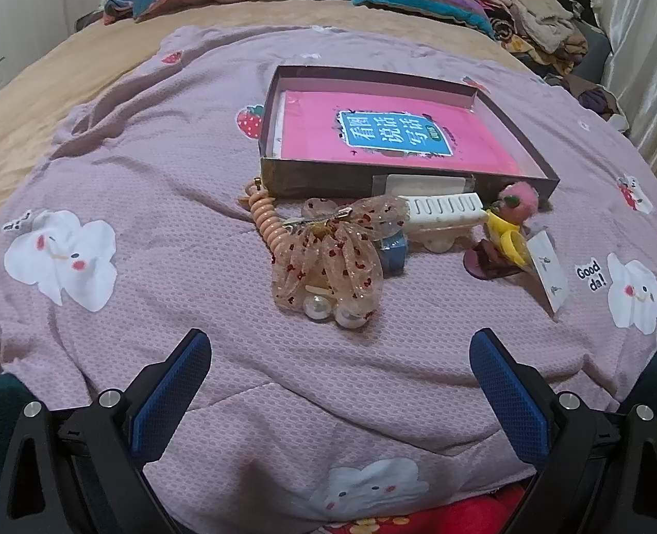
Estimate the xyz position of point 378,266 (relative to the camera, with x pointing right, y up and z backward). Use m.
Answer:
(0.029, 0.000, -0.185)

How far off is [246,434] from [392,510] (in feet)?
0.391

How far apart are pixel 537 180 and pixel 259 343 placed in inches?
11.52

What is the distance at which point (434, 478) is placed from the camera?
6.84 inches

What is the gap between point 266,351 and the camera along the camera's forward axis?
0.189 m

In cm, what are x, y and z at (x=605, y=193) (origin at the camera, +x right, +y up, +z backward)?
(41.9, 10.4, -33.4)

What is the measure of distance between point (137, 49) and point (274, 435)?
874 mm

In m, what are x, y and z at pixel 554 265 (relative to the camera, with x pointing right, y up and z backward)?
(0.193, -0.002, -0.222)

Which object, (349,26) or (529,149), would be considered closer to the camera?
(529,149)

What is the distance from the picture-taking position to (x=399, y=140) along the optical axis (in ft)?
1.071

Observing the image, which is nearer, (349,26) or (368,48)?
(368,48)

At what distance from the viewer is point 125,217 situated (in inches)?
9.42

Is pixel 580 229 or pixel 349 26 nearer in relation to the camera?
pixel 580 229

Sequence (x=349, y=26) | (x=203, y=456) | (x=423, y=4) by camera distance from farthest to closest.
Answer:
1. (x=423, y=4)
2. (x=349, y=26)
3. (x=203, y=456)

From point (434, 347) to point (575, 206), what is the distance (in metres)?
0.284

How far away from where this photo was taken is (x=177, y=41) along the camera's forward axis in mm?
491

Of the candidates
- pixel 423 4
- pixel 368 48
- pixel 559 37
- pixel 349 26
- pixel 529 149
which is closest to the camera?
pixel 529 149

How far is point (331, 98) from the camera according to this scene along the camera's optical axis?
1.242 feet

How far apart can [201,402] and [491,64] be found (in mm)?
896

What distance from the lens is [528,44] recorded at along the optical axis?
1174mm

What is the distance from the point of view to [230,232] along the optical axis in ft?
0.787

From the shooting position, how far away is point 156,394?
72 millimetres

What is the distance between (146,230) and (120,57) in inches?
25.90
